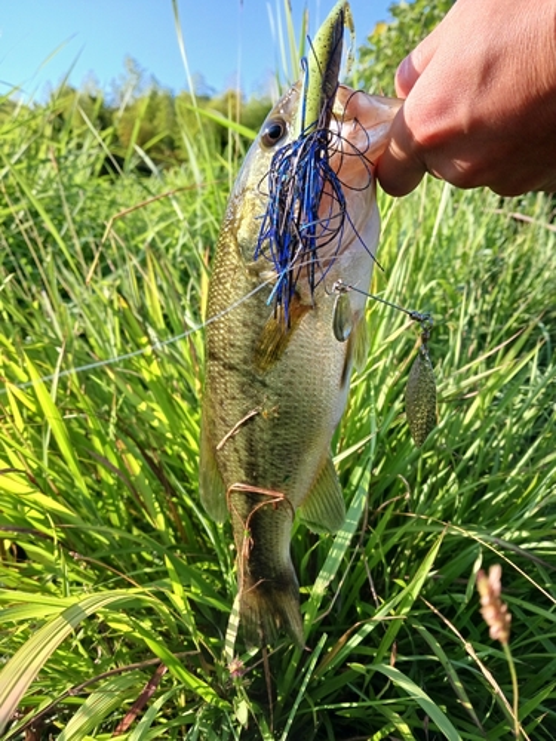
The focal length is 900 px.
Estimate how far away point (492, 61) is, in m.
0.793
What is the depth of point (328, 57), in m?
0.773
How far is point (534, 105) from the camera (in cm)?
80.4
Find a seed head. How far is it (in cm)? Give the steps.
Position in the image: (494, 603)
Edges: (491, 566), (503, 643)
Apparent size = √((503 - 491)² + (643 - 566)²) = 78 px
Actual size ≈ 5.0 cm
Depth = focal length × actual size / apparent size = 900 × 5.0 / 78 = 57.7 cm
